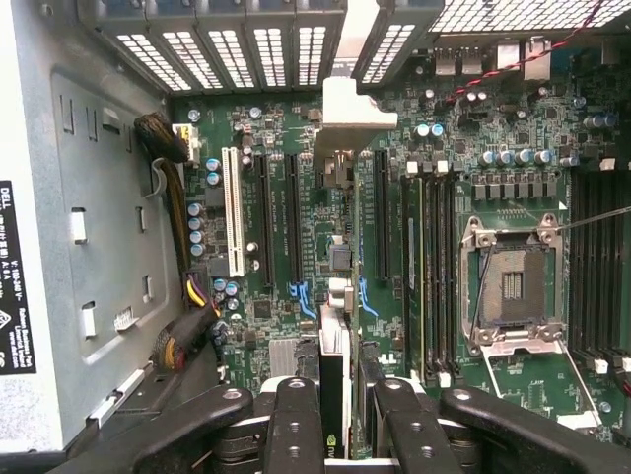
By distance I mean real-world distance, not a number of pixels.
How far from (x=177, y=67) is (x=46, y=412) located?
17.5cm

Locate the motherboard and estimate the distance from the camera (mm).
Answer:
[277,327], 279 mm

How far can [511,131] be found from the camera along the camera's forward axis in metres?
0.273

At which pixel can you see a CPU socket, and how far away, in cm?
[513, 286], 28.2 cm

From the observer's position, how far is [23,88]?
0.408ft

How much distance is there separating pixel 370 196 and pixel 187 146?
0.408ft

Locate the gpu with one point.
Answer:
[335, 370]

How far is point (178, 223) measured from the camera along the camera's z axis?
0.259 metres

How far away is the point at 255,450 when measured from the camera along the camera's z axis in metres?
0.098

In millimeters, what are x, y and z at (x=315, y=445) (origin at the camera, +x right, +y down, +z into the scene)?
(0, 41, 78)

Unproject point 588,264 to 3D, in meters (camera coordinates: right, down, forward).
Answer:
(0.201, 0.016, 0.282)

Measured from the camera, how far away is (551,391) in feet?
0.960

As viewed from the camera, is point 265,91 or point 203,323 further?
point 265,91

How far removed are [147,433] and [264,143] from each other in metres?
0.213

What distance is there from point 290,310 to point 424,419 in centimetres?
19.1

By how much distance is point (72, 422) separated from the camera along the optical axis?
139 millimetres

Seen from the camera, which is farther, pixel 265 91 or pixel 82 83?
pixel 265 91

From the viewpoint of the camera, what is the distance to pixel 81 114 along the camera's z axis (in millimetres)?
157

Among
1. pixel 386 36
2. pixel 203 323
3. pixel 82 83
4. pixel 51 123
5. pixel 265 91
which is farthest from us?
pixel 265 91

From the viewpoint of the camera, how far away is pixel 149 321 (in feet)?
0.706
